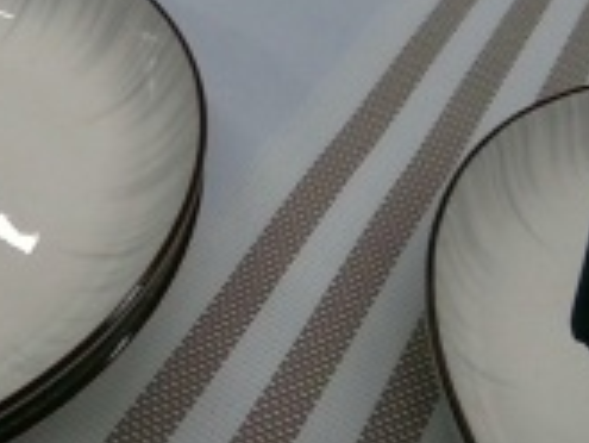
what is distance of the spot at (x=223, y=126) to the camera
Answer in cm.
23.8 cm
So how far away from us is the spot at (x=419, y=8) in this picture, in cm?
29.5 cm
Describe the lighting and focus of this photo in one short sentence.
The photo is dim and slightly blurry, with a bright glare on the left.
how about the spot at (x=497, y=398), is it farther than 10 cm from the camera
yes
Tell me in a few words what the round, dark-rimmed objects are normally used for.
Serving food
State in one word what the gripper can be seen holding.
Nothing
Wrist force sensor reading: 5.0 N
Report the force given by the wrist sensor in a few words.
5.0 N
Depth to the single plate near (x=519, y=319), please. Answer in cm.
20.8 cm
